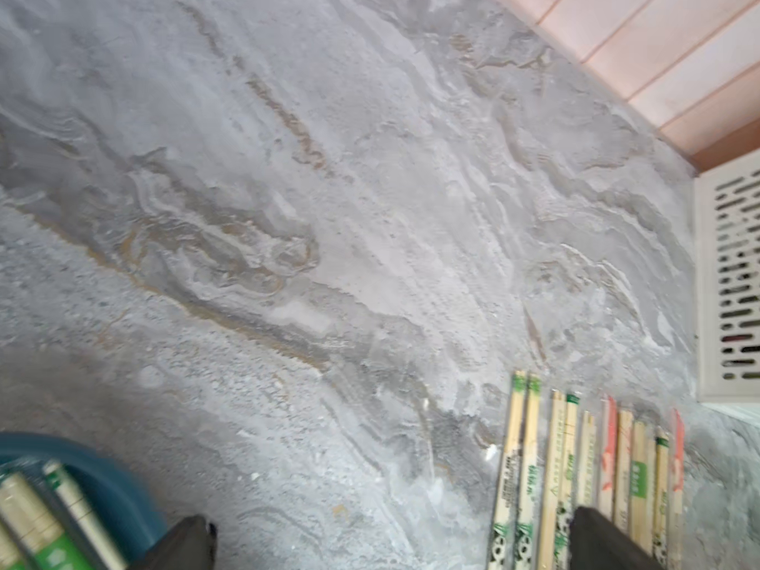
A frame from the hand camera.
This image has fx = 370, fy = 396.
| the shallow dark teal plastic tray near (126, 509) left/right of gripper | left |
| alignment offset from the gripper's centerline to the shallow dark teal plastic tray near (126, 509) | 0.111 m to the left, then 0.052 m down |
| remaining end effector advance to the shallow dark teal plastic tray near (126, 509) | 0.044 m |
